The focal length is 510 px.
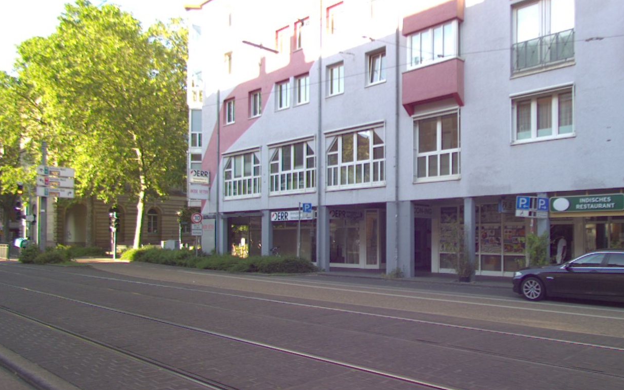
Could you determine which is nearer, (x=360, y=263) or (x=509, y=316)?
(x=509, y=316)

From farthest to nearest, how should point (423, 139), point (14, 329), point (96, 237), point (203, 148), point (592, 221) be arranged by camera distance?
point (96, 237)
point (203, 148)
point (423, 139)
point (592, 221)
point (14, 329)

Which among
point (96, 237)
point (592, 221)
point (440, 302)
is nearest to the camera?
point (440, 302)

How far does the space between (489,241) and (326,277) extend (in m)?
7.22

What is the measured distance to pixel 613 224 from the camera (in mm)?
17050

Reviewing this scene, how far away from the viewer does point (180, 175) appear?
34.2m

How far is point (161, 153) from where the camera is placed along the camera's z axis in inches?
1448

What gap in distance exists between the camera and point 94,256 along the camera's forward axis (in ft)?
141

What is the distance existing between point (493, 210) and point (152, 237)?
45.3 metres

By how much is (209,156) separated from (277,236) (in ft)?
20.7

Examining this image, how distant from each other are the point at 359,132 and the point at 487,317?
13502 millimetres

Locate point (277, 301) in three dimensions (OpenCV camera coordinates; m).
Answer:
(-0.80, 2.44, 11.98)

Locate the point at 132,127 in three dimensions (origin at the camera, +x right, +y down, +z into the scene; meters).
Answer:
(-11.88, -4.37, 35.75)

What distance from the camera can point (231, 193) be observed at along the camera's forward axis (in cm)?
2976

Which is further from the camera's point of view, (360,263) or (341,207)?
(360,263)

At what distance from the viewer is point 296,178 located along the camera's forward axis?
26.2 metres

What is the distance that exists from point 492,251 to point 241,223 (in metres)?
21.4

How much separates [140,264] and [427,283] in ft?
76.2

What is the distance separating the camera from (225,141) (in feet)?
100

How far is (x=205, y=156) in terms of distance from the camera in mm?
31946

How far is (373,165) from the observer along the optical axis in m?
21.9

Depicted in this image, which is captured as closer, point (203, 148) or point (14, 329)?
point (14, 329)

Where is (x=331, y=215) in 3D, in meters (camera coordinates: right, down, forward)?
(0.97, 0.96, 24.44)
